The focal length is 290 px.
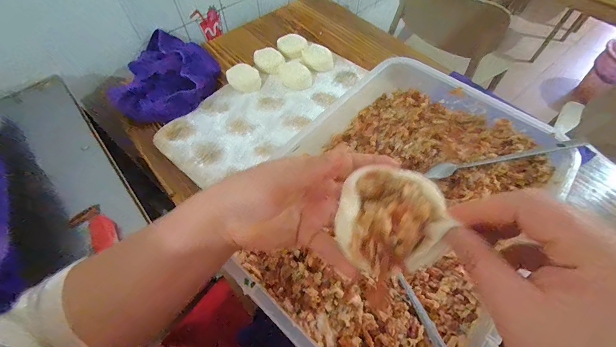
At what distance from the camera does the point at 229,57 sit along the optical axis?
27.92 inches

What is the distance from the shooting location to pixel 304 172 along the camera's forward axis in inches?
9.06

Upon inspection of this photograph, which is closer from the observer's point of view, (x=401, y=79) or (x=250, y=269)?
(x=250, y=269)

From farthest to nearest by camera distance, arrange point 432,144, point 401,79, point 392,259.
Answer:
point 401,79, point 432,144, point 392,259

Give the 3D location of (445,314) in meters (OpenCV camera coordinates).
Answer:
(0.134, 0.138, 0.278)

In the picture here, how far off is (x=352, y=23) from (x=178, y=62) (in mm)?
493

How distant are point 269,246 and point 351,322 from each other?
10.9 cm

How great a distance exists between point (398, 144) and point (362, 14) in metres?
0.845

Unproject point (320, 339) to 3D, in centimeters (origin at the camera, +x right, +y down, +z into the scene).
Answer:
(1.1, 14.9, 25.7)

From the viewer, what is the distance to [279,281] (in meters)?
0.300

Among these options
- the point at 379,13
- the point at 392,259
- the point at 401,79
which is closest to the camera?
the point at 392,259

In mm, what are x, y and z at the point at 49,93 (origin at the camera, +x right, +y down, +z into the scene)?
(-465, -143, 513)

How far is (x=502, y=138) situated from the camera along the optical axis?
375 mm

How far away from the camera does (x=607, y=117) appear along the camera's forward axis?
2.143 ft

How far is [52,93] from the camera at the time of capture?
0.515 m

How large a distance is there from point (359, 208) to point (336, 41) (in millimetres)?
752

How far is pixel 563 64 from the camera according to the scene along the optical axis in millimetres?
1892

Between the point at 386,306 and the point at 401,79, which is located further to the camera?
the point at 401,79

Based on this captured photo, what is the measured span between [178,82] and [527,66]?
7.142 feet

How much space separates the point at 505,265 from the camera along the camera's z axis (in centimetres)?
14.0

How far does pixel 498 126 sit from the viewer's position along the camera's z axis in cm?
37.7

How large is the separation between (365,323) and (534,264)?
0.172m
